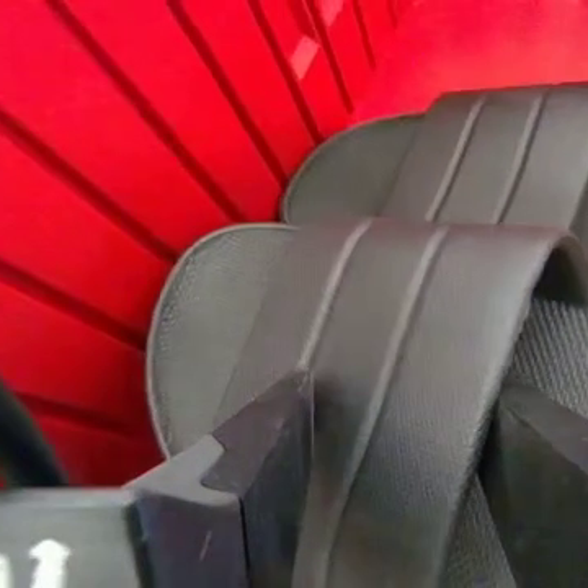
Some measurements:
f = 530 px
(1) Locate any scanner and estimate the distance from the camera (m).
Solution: scanner not found
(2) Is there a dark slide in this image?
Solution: yes
